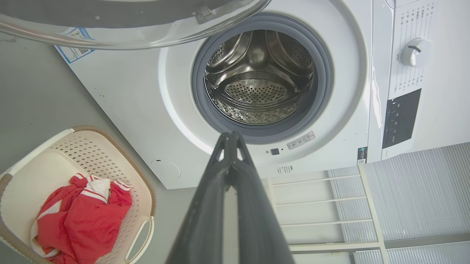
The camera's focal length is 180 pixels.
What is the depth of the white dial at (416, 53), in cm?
36.6
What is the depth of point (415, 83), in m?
0.401
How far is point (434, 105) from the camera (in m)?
0.441
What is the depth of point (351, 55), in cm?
38.1
